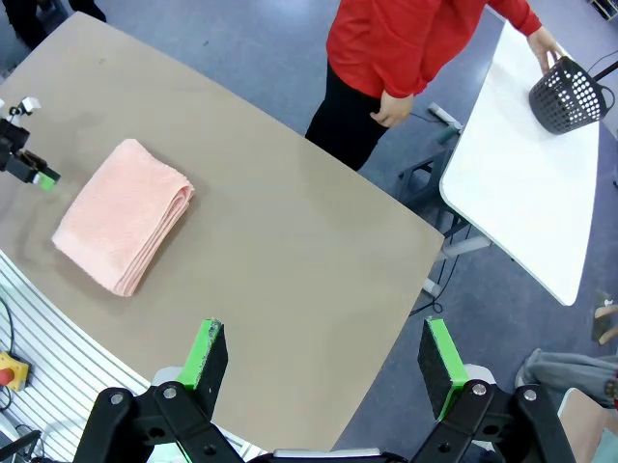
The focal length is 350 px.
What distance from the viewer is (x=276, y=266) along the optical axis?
26.89 inches

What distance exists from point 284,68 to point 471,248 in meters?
1.363

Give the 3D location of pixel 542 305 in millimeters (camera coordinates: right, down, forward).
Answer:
(1514, 443, 1900)

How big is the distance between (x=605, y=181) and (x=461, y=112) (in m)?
1.746

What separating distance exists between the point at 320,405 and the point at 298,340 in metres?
0.144

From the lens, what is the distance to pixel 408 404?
63.27 inches

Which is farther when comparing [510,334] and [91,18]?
[510,334]

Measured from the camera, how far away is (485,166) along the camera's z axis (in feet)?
2.851

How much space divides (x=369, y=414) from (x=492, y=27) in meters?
3.208

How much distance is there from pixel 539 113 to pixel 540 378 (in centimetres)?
143.5

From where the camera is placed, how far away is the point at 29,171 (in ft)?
1.476

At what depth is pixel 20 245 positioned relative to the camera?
0.566 meters

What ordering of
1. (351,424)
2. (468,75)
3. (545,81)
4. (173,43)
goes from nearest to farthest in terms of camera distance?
(545,81) < (351,424) < (173,43) < (468,75)

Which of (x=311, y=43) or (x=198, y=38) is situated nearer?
(x=198, y=38)

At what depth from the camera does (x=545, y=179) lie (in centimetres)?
92.5

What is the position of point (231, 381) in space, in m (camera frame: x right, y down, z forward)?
(-0.152, 0.276, 0.619)

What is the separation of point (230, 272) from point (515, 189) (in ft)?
2.635

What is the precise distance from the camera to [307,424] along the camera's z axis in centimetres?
63.1

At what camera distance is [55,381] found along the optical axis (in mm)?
646

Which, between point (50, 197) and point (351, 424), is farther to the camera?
point (351, 424)

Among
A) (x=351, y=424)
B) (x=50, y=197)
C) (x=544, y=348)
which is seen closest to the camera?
(x=50, y=197)

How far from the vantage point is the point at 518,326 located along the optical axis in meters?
1.824

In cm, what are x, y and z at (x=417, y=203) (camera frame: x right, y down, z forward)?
(47.3, -15.2, 148.5)
